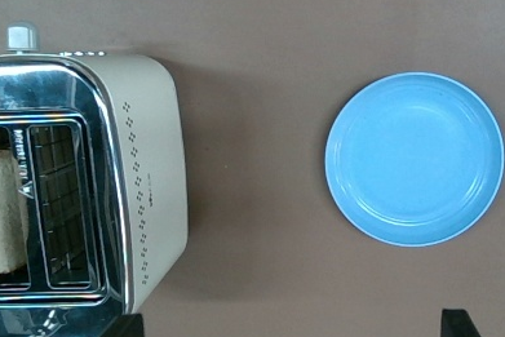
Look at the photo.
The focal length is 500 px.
Operator: Please work out how wide the plate located at 415,156 is. I need it in inches. Leave out the unit.
Robot: 7.7
Operator: how far away is the toaster located at 87,120 from the plate located at 415,156
I need it in inches. Leave out the unit.
Robot: 13.4
Operator: What's the range from the camera to the toaster located at 87,120, in inches? Leave out the unit.
Robot: 15.5
Operator: What depth does the camera see the plate located at 415,156 at, in inches? Leave out the unit.
Robot: 22.5
